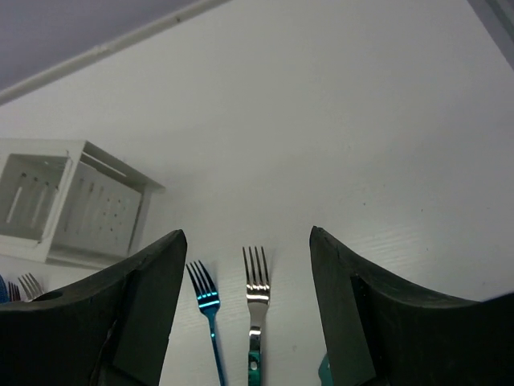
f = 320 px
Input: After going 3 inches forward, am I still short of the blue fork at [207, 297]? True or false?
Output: false
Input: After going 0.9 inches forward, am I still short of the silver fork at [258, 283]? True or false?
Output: true
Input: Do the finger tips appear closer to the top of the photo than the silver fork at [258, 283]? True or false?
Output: True.
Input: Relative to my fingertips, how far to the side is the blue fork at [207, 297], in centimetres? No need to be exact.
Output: Close to 5 centimetres to the left.
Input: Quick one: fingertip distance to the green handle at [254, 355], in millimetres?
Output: Close to 196 millimetres.
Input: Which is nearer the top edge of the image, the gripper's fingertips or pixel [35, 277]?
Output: The gripper's fingertips are nearer the top of the image than pixel [35, 277].
